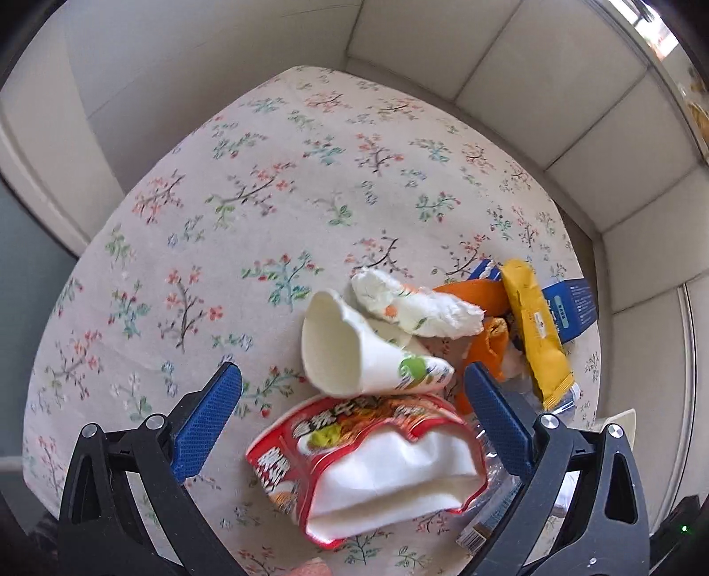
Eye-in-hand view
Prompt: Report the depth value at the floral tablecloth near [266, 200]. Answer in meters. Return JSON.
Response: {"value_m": 0.207}

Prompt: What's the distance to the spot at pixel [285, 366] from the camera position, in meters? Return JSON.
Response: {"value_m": 0.172}

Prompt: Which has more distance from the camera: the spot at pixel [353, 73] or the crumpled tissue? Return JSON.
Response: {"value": "spot at pixel [353, 73]"}

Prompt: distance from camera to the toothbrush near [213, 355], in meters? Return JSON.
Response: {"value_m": null}

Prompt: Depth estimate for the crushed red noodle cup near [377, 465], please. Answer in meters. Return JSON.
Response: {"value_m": 0.090}

